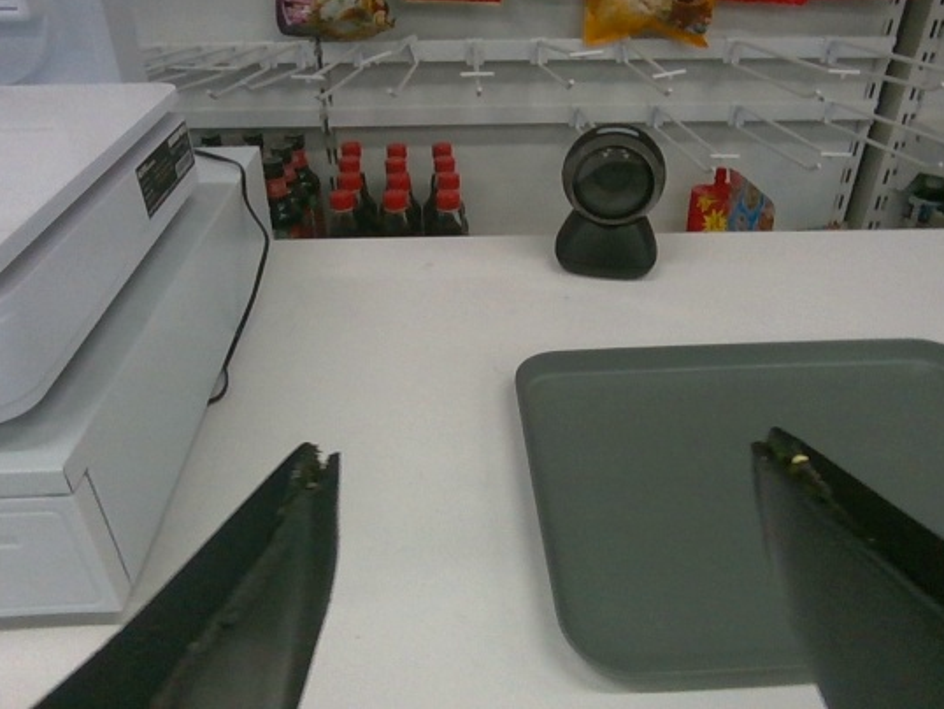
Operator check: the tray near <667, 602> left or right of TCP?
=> right
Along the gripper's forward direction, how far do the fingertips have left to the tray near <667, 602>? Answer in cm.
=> approximately 15.4 centimetres
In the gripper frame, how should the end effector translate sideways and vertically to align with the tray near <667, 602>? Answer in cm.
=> 8.9 centimetres to the right, then 24.5 centimetres down
